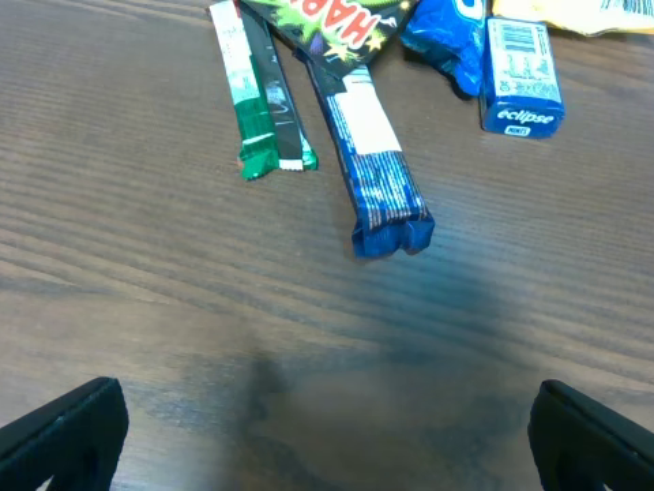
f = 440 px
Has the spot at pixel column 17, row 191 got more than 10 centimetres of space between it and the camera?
Yes.
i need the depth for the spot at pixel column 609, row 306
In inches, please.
Roughly 7.9 inches.
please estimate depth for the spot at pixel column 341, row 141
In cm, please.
Roughly 21.3 centimetres.
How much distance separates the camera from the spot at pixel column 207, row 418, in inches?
Roughly 6.6 inches.
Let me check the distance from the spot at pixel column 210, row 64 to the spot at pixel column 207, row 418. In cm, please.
Roughly 19.8 centimetres.
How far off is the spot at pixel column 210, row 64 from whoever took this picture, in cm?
Roughly 26.1 centimetres.
